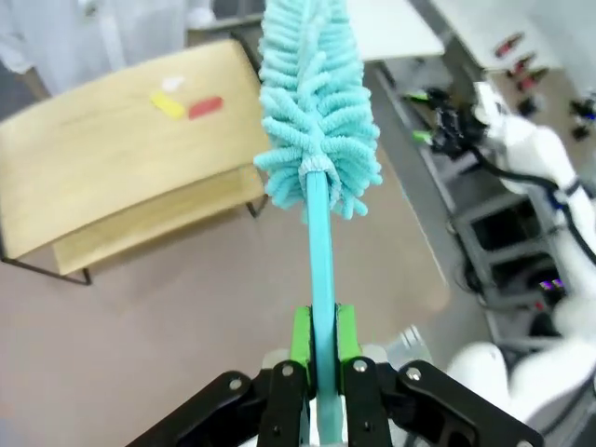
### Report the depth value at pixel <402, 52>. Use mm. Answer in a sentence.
The camera's distance to pixel <402, 52> comes out to 1029 mm.

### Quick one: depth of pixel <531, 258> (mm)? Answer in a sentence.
From where the picture was taken, pixel <531, 258> is about 1953 mm away.

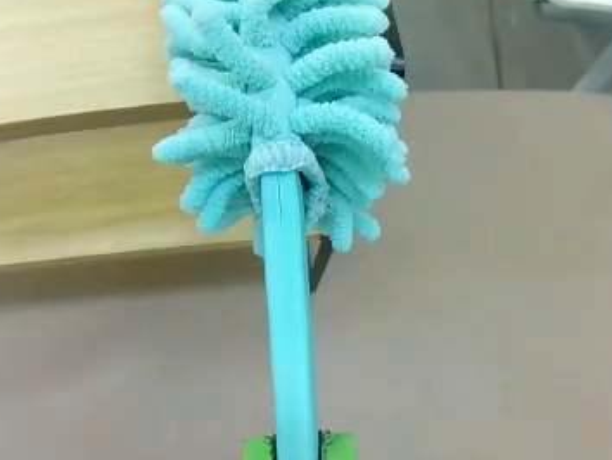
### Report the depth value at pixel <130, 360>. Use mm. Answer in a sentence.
The camera's distance to pixel <130, 360> comes out to 532 mm.

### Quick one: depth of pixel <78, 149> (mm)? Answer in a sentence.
From where the picture was taken, pixel <78, 149> is about 421 mm away.

